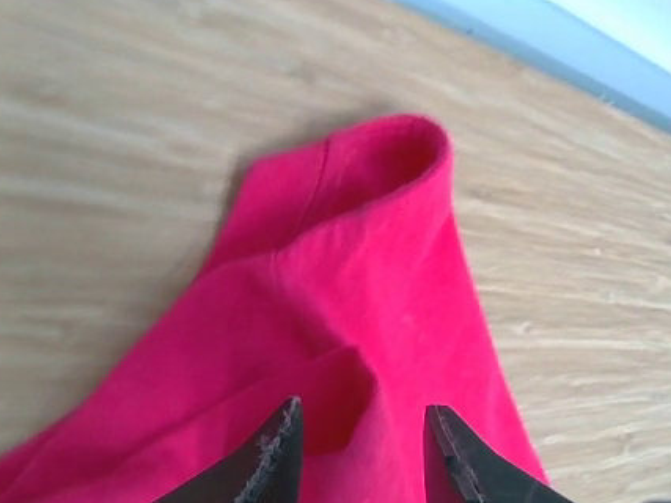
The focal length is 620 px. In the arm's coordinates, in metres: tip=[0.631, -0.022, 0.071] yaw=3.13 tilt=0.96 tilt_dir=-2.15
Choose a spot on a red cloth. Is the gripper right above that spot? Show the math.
Red cloth: pixel (332, 297)
Where the gripper would land: (292, 386)
Offset right in the picture: about 0.014 m
Offset up in the picture: about 0.025 m
Picture right, in the arm's axes = (cos(yaw), sin(yaw)) = (cos(3.13), sin(3.13)) = (-1.000, 0.012)
Picture up, in the arm's axes = (-sin(yaw), cos(yaw)) = (-0.012, -1.000)
Move = offset right * picture right + offset up * picture up = 0.014 * (-1.000, 0.012) + 0.025 * (-0.012, -1.000) = (-0.014, -0.025) m
New position = tip + move = (0.631, -0.022) + (-0.014, -0.025) = (0.617, -0.047) m
Length of the move = sqrt((-0.014)^2 + (-0.025)^2) = 0.029 m
Lined up (within 0.02 m)? 0.029 >= 0.02, so no
